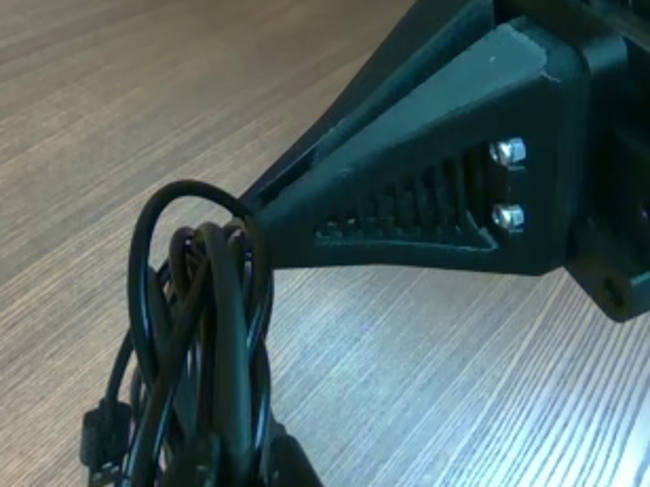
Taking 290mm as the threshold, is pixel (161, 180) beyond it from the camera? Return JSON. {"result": true}
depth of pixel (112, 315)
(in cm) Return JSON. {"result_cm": 40.0}
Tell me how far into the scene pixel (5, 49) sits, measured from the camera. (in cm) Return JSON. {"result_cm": 45.3}
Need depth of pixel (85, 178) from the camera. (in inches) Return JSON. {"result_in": 17.1}
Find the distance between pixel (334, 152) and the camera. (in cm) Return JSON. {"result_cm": 16.0}
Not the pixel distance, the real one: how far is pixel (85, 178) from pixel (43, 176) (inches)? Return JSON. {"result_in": 1.1}
